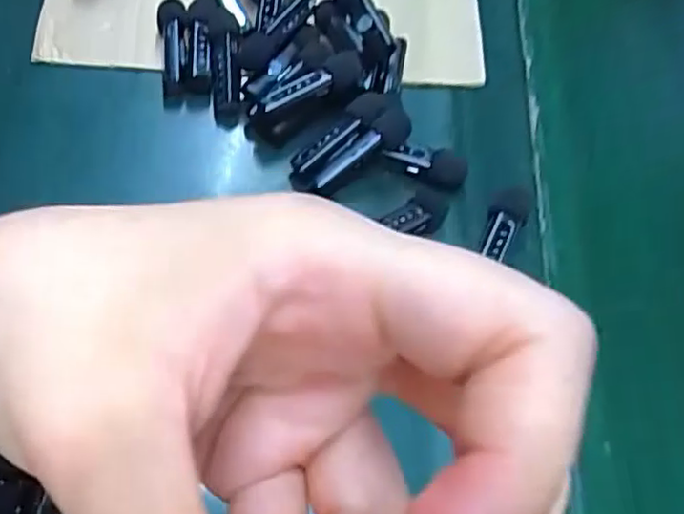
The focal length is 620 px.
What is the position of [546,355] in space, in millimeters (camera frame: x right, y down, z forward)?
(23, 13, 83)

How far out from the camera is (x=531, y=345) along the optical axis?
8.3 cm

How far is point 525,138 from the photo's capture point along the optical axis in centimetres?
43.4

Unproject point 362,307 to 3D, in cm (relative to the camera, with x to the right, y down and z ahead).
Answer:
(0.2, 0.7, 8.9)

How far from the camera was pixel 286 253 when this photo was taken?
0.301ft

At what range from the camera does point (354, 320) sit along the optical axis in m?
0.091

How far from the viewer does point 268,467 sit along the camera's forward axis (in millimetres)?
109

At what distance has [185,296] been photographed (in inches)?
3.48

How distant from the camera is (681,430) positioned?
0.412 m

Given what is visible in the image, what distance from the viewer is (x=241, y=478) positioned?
10.9cm

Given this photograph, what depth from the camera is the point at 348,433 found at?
11.3cm
